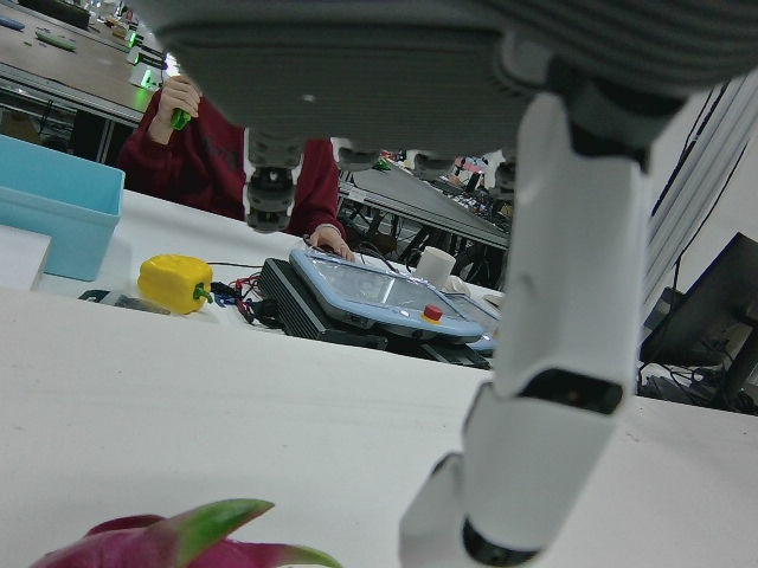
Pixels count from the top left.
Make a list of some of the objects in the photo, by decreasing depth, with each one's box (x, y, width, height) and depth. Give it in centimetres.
- white mug: [413, 246, 42, 44], 137.8 cm
- black monitor: [640, 233, 118, 176], 120.1 cm
- light blue plastic bin: [0, 135, 124, 145], 85.8 cm
- tablet with red button: [289, 250, 194, 93], 84.2 cm
- yellow bell pepper: [137, 254, 75, 60], 73.8 cm
- white box: [0, 225, 51, 65], 60.8 cm

